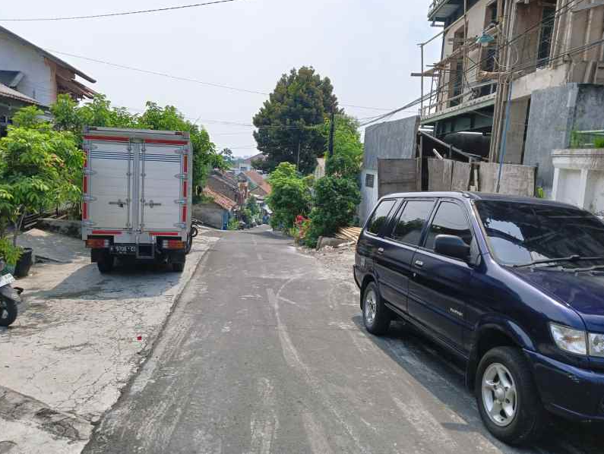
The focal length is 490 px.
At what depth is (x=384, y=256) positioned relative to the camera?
641cm

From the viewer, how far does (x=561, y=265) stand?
13.8ft

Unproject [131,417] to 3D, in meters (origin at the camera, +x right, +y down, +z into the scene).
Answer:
(-1.45, 1.62, 4.17)

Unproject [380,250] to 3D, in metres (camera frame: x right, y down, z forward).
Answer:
(1.04, 0.32, 6.55)

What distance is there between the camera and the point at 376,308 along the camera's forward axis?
21.7 feet

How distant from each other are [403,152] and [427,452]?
49.2ft

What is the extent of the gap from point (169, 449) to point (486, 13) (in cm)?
2064

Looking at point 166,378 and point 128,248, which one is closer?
point 166,378

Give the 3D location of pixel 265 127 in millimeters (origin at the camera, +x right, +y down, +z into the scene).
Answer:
(-3467, -9436, 46672)

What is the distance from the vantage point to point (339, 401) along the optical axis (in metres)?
4.55

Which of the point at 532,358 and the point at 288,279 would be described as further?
the point at 288,279

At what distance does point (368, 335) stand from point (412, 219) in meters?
1.83

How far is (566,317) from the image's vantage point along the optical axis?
335 centimetres

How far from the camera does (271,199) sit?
106 feet

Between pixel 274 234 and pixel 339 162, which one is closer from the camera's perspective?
pixel 339 162

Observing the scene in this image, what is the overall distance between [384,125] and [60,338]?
55.4 ft

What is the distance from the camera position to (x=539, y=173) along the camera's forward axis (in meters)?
9.88

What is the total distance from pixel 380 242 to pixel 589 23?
10.2 metres

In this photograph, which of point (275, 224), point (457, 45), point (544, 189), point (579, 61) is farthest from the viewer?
point (275, 224)

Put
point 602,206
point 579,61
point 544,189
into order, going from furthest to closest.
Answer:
point 579,61
point 544,189
point 602,206

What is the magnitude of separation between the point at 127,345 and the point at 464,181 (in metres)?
8.96

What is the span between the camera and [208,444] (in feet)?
12.2

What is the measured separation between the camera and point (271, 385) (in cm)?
490
